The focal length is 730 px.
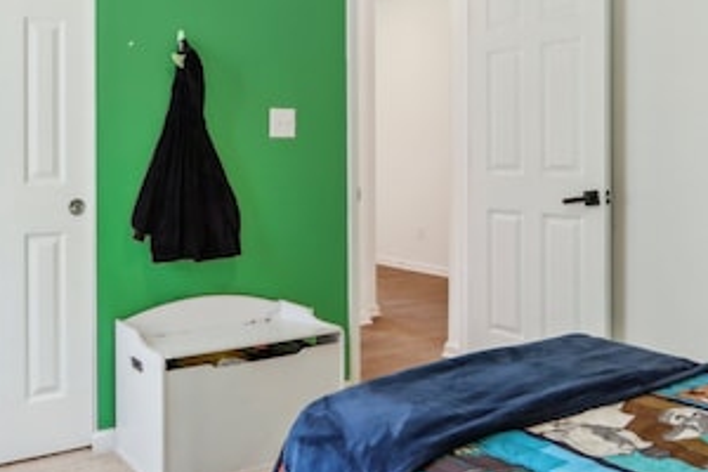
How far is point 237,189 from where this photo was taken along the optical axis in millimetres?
2967

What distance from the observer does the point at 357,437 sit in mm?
1408

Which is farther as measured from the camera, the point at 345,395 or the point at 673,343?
the point at 673,343

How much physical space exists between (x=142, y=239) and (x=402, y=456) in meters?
1.69

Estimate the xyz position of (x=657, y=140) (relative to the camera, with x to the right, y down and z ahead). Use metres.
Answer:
(1.23, -0.41, 3.13)

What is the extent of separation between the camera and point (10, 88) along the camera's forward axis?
7.86ft

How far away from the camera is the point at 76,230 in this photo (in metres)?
2.58

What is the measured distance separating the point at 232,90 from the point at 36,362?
1267 millimetres

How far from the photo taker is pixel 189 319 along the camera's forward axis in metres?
2.85

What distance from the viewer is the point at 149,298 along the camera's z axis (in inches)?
109

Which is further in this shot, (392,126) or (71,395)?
(392,126)

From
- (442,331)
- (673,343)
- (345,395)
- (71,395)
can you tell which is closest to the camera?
(345,395)

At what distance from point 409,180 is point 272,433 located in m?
4.68

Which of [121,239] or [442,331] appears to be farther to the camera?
[442,331]

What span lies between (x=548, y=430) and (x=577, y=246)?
6.13ft

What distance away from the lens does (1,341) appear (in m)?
2.46

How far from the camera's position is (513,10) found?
3414 millimetres

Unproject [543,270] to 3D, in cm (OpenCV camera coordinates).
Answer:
(82, 14, 338)

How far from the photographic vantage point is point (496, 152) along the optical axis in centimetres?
353

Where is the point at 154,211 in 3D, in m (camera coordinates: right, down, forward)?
(-0.75, -0.10, 2.68)

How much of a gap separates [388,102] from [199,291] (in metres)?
4.72

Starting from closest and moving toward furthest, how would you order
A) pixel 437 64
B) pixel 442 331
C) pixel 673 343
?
pixel 673 343 < pixel 442 331 < pixel 437 64

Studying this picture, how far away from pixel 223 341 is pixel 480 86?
70.2 inches
